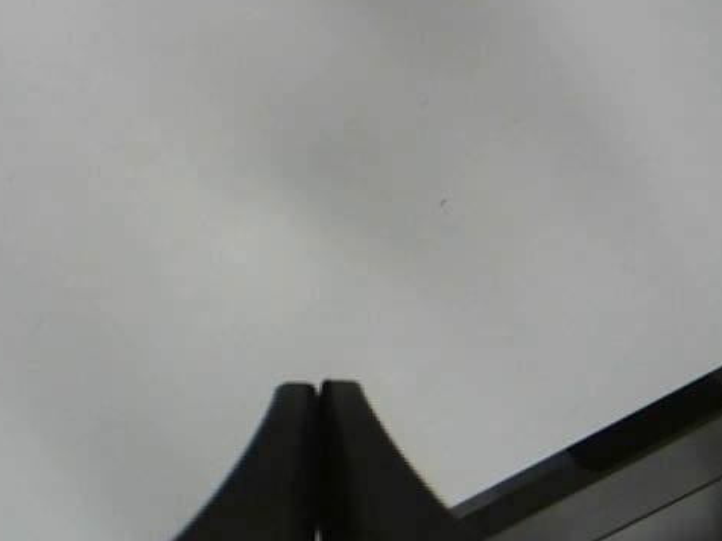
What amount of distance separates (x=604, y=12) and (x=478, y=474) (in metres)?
0.208

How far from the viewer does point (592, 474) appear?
0.419 m

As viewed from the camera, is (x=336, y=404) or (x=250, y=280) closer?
(x=336, y=404)

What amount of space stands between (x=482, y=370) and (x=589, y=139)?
4.33 inches

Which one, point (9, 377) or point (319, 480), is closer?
point (319, 480)

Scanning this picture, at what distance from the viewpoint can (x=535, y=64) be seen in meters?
0.312

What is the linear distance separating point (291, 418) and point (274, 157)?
22.7 cm

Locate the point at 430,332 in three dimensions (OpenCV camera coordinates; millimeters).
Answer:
(31, 27, 338)

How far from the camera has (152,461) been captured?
349 millimetres

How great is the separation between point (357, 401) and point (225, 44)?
23.3 centimetres

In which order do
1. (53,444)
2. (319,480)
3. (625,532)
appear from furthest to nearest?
1. (625,532)
2. (53,444)
3. (319,480)

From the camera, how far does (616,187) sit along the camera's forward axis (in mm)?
325

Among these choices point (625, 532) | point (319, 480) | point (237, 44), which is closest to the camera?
point (319, 480)

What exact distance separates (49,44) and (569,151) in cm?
22.2

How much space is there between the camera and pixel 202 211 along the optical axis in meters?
0.322

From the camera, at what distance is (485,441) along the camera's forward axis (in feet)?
1.150

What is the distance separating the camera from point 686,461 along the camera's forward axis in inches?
16.95

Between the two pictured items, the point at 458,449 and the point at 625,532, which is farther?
the point at 625,532

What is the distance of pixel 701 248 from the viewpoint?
332mm

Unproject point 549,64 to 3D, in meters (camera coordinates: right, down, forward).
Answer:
(0.077, -0.085, 0.312)

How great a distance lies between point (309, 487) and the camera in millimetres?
91

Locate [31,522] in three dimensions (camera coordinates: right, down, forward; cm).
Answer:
(-15.6, 11.9, 35.5)

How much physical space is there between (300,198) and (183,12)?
3.56 inches
